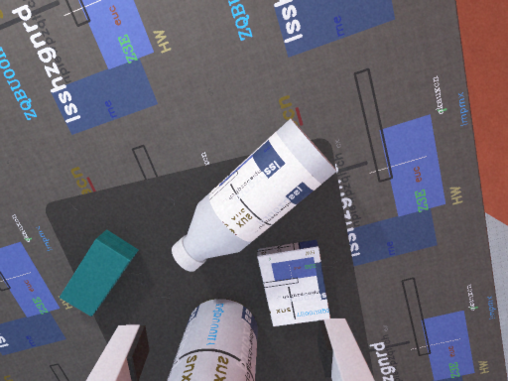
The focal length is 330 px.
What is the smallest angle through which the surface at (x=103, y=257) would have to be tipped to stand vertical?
approximately 90°
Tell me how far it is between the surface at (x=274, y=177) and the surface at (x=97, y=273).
approximately 200 mm
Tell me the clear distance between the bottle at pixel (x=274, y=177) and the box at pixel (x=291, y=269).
approximately 22 mm
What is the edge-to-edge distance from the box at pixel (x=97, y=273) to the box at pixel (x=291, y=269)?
approximately 119 mm
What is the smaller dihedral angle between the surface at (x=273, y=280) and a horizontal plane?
approximately 0°
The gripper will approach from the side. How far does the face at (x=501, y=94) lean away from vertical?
approximately 0°
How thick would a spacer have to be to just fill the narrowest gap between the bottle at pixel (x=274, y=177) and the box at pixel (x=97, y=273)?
approximately 48 mm
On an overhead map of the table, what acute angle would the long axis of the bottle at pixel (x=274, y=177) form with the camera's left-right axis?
approximately 43°
